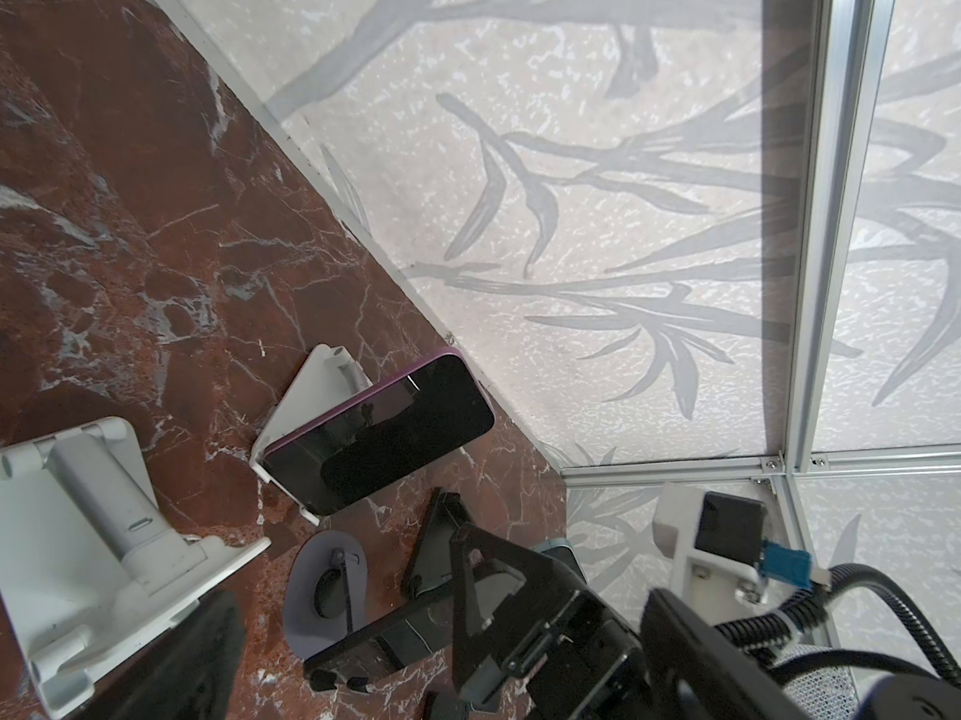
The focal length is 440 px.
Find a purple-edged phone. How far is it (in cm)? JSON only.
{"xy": [416, 417], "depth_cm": 28.1}
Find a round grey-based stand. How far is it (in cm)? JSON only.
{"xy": [312, 633], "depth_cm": 31.7}
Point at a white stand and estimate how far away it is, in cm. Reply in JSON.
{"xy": [39, 503], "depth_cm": 19.6}
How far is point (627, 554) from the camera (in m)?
0.821
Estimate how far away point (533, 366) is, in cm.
65.5
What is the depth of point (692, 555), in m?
0.200
